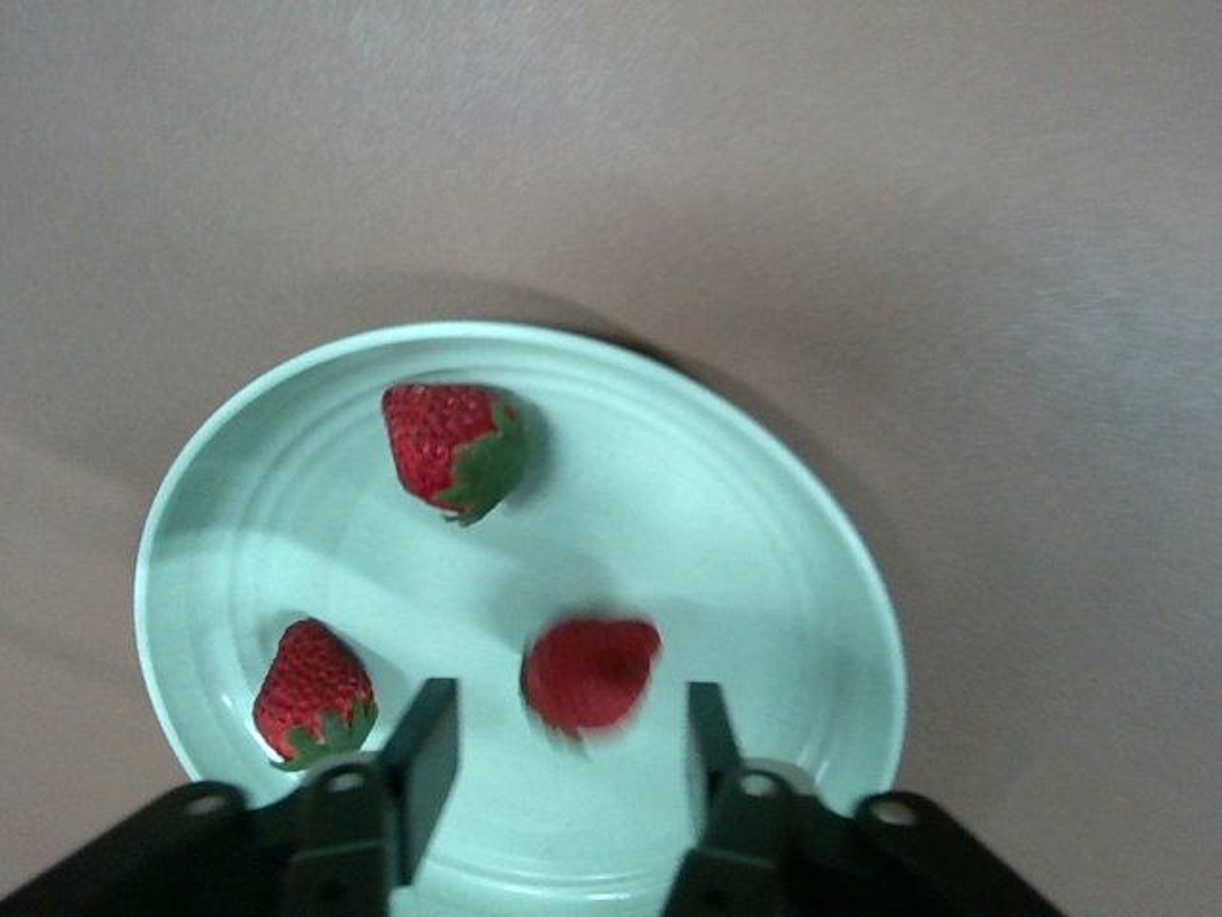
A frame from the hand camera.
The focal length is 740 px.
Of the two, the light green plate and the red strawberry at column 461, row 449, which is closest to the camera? The red strawberry
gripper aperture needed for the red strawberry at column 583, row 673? Roughly 3.5 cm
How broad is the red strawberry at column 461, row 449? Roughly 3.1 cm
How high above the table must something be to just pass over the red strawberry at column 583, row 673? Roughly 2.7 cm
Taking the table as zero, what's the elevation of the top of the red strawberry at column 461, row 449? Roughly 3.2 cm
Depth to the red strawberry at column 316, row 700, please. Roughly 19.8 cm
